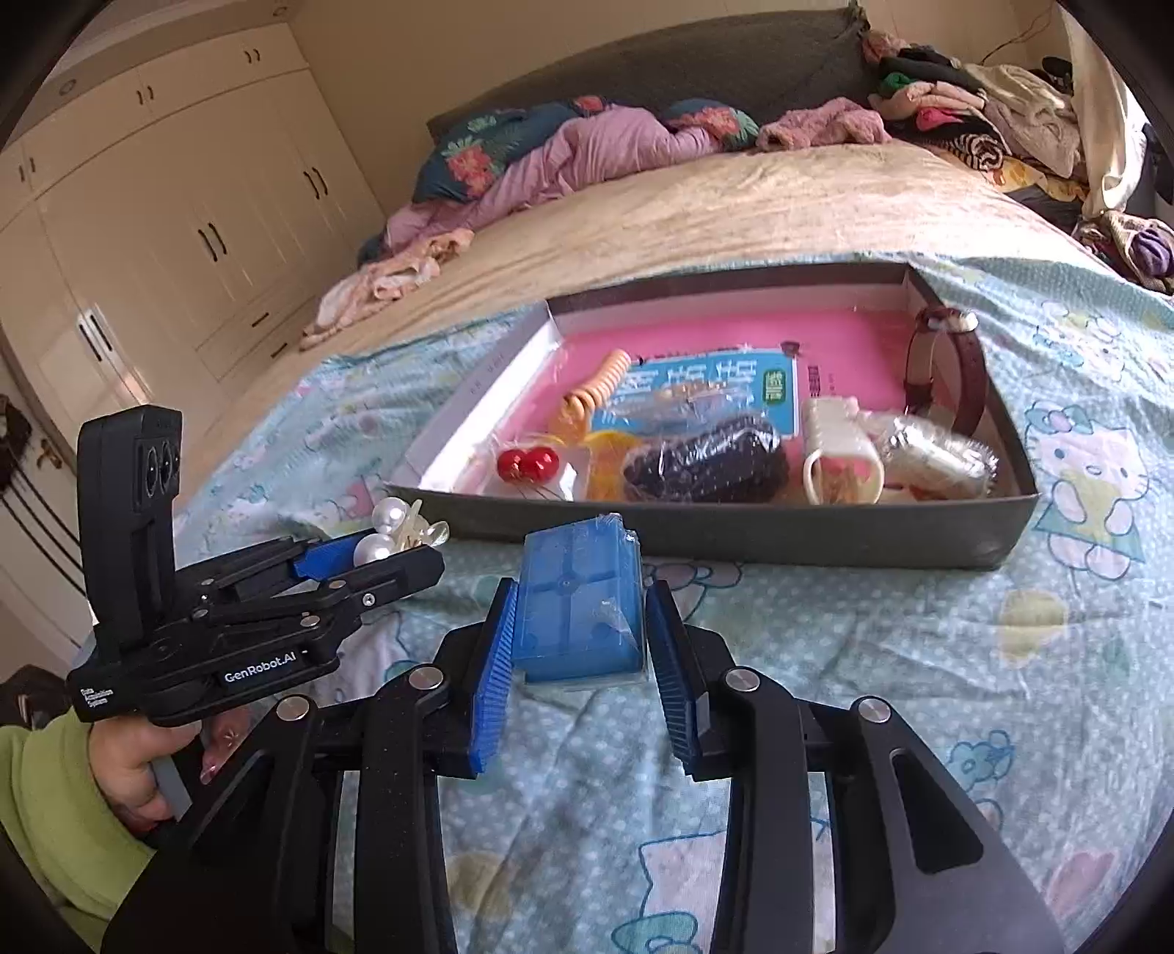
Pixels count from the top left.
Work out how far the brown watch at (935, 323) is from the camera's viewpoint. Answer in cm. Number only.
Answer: 12.7
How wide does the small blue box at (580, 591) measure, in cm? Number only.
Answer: 3.2
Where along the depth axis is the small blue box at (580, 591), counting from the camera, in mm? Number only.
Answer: 111
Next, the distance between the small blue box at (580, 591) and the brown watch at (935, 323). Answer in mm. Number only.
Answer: 164
